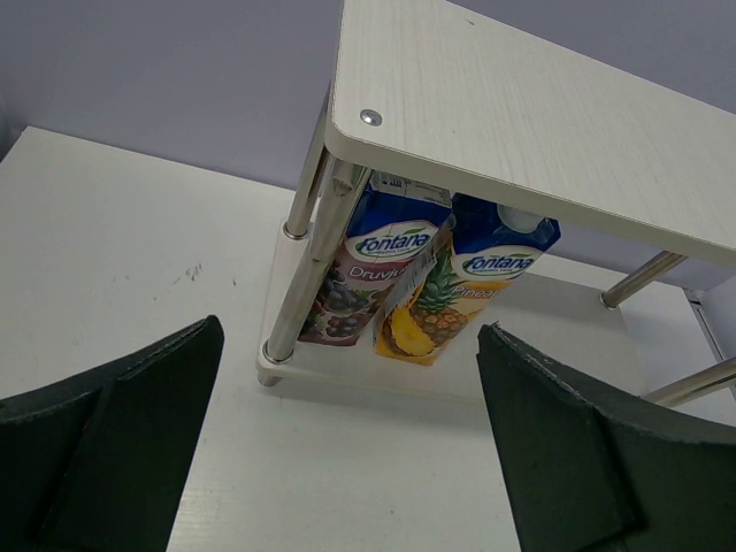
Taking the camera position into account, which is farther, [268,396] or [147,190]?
[147,190]

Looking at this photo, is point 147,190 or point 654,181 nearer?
point 654,181

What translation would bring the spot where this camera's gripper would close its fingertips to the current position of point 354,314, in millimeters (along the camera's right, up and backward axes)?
(-4, -14, -253)

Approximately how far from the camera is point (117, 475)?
89 mm

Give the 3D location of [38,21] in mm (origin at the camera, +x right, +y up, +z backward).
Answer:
(-350, 275, -476)

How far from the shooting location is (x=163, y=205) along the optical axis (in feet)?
1.89

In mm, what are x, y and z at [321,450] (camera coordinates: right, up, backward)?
(-47, -180, -472)

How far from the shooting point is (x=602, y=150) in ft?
0.96

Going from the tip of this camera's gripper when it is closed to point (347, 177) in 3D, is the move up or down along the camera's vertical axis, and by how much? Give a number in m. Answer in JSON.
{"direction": "up", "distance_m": 0.074}

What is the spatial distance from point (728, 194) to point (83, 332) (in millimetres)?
580

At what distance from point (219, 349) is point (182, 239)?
449 mm

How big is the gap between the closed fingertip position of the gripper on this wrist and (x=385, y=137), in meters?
0.12

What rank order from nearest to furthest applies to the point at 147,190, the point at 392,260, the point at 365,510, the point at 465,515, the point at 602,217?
the point at 602,217 < the point at 392,260 < the point at 365,510 < the point at 465,515 < the point at 147,190

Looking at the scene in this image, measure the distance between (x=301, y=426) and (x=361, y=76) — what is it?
0.36m

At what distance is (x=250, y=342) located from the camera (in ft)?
1.68

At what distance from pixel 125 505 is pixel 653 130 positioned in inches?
15.64

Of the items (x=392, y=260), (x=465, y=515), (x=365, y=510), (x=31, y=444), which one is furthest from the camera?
(x=465, y=515)

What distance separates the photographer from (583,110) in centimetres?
31.7

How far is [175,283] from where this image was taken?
1.713ft

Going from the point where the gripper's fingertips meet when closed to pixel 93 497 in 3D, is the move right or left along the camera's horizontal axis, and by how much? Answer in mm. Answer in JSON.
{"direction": "left", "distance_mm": 44}

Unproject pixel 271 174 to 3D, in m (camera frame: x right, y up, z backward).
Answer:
(-0.135, 0.150, -0.644)

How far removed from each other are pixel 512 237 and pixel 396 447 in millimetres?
290

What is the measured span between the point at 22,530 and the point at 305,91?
0.55 m

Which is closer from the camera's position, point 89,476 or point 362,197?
point 89,476

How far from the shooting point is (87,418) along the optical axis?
8.0 centimetres

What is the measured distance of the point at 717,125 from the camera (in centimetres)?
38.8

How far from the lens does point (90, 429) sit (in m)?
0.08
